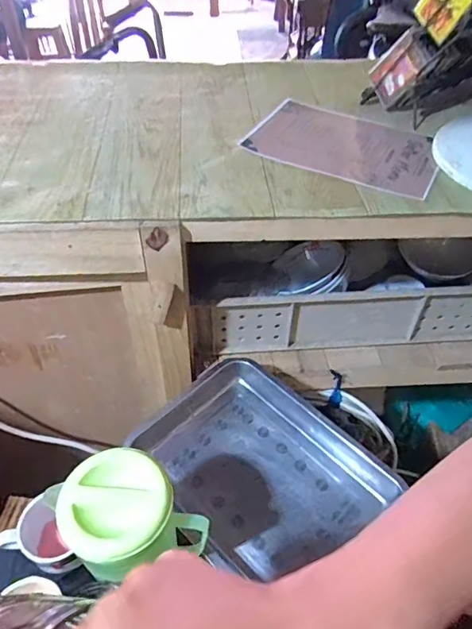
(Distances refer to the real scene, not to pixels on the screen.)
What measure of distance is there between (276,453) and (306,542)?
130 mm

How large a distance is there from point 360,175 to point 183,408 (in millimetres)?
450

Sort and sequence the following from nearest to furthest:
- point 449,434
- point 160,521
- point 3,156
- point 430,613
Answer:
point 430,613
point 160,521
point 3,156
point 449,434

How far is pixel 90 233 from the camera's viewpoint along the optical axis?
0.640 meters

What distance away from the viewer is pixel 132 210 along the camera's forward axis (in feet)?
2.124

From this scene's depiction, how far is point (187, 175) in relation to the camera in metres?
0.719

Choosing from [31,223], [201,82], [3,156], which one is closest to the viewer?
[31,223]

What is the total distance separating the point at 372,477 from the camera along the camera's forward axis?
2.267ft

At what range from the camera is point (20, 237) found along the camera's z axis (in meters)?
0.629

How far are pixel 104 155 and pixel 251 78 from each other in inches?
16.01

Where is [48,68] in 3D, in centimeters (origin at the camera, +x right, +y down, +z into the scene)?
(-39.5, -51.9, 101.9)

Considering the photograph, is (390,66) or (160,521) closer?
(160,521)

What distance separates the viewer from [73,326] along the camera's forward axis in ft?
2.574

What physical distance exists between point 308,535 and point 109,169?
593 millimetres

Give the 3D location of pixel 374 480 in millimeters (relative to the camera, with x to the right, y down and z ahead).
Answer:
(198, 237, 689)

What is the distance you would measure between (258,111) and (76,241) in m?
0.438

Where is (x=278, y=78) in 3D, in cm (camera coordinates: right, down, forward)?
(8.7, -48.6, 99.4)

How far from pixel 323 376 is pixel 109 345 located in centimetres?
38.7

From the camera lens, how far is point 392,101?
2.874ft

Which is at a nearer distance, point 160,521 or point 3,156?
point 160,521

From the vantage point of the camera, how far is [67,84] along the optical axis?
3.126ft

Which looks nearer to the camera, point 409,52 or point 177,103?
point 409,52

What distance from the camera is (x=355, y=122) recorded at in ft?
2.829
